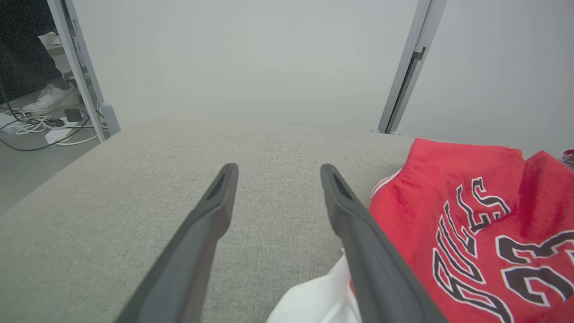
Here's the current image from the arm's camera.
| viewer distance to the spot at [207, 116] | 0.755 m |
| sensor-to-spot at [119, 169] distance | 0.289 m |
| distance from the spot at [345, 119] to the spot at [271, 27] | 0.352 m |
